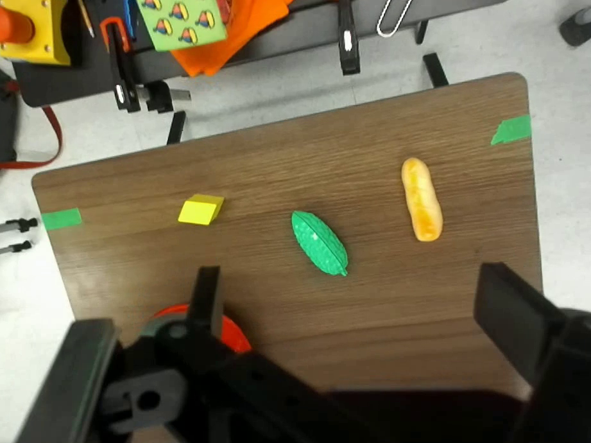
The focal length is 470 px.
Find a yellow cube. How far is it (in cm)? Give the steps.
Location: (203, 206)
Edge pixels: (182, 207), (219, 211)
Size in the image = sqrt((219 - 182)**2 + (211 - 207)**2) = 37 px
Physical size ~ 4.9 cm
Depth = focal length * physical size / size in the image = 470 * 4.9 / 37 = 62.2 cm
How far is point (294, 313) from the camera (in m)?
0.632
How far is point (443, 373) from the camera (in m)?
0.619
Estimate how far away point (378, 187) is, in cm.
56.7
